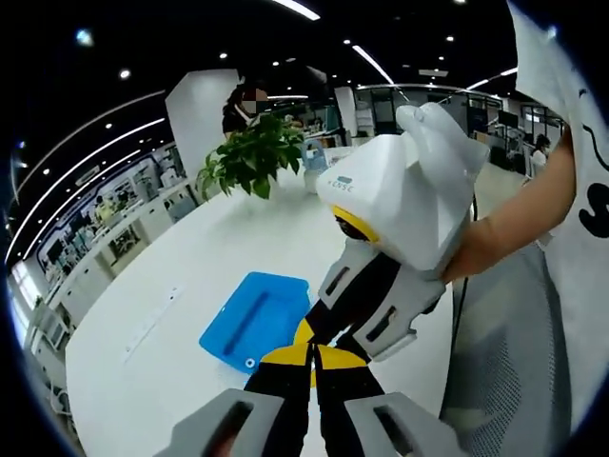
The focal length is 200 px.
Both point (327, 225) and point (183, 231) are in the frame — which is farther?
point (183, 231)

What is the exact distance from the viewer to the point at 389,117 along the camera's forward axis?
14.142 feet

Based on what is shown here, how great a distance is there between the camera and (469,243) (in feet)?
0.313

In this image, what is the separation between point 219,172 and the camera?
22.78 inches

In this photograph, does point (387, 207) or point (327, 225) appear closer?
point (387, 207)

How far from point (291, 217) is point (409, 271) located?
535mm

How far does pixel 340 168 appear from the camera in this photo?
3.49 inches

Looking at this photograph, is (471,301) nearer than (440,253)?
No

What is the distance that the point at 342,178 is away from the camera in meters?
0.084

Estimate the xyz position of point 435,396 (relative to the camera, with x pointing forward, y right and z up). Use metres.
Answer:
(0.165, 0.152, -0.191)

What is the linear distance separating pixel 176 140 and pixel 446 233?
3.633m

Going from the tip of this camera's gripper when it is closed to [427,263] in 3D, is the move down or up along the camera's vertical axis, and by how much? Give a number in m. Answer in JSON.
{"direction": "up", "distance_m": 0.051}

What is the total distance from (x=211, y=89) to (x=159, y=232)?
2.199 m

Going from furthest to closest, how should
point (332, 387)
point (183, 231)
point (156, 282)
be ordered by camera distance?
point (183, 231), point (156, 282), point (332, 387)

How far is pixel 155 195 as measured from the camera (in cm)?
220.5

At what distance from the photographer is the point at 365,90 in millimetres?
4033

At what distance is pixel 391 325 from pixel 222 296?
380 mm

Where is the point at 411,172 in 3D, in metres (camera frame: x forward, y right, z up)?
(0.072, 0.039, 0.030)

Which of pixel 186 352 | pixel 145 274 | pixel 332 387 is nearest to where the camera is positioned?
pixel 332 387

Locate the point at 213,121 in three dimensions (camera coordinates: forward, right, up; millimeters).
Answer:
(2243, -1476, 1804)

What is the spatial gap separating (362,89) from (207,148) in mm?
4208

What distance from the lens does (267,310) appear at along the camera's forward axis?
34.0 cm

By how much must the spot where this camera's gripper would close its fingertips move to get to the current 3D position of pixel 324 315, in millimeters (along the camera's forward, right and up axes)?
(34, 4, 4)

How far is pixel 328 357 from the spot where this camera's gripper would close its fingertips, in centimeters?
2.3

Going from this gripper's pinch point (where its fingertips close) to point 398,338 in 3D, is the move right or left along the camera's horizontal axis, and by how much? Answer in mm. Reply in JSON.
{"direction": "right", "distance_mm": 47}

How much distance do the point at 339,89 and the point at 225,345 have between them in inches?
226.25

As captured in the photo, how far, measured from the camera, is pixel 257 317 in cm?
33.0
